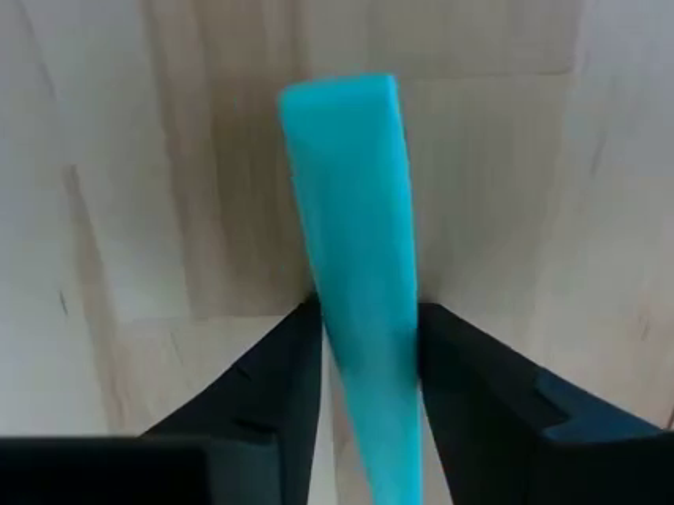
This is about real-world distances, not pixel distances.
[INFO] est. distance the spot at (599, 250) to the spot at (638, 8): 40 millimeters
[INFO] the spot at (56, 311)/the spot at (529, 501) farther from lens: The spot at (56, 311)
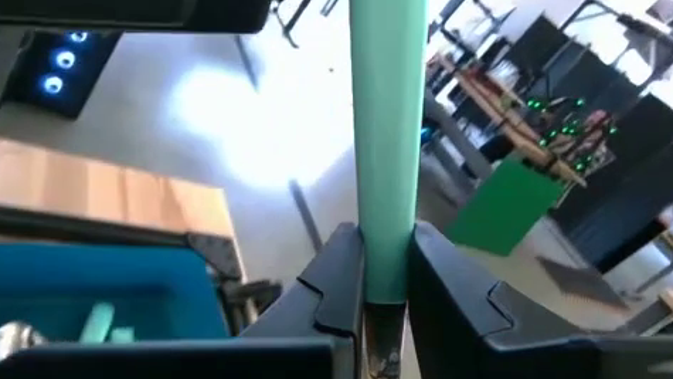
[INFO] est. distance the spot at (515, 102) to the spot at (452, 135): 519 millimeters
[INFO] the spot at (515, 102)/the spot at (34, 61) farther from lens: The spot at (515, 102)
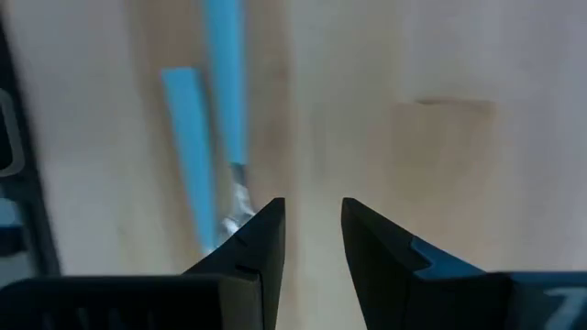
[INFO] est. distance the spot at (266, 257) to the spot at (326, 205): 85 millimeters
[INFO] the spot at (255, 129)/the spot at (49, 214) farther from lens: The spot at (49, 214)
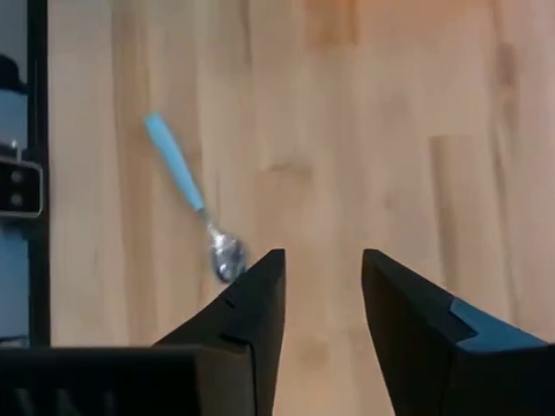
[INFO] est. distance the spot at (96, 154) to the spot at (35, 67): 103 millimeters
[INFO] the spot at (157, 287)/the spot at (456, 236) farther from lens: The spot at (157, 287)
